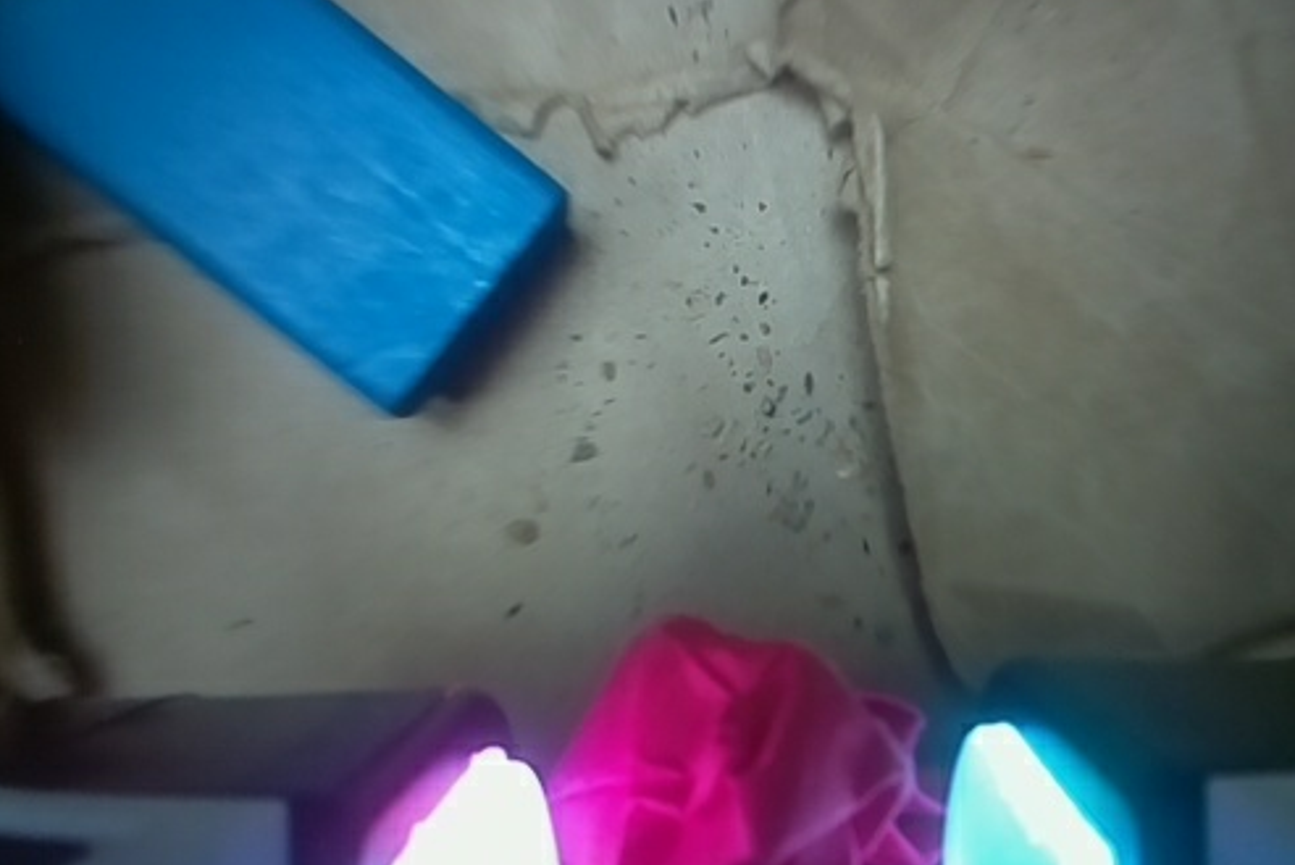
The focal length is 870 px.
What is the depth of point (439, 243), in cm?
8.7
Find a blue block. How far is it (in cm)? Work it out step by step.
Position in the image: (240, 114)
Edge pixels: (163, 235), (341, 11)
Span in pixels = √((341 - 163)² + (235 - 11)²) = 286 px
True span ≈ 2.9 cm
Depth = focal length · true span / span in pixels = 870 · 2.9 / 286 = 8.8 cm
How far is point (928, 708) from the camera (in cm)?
10.9
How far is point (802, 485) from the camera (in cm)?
10.7
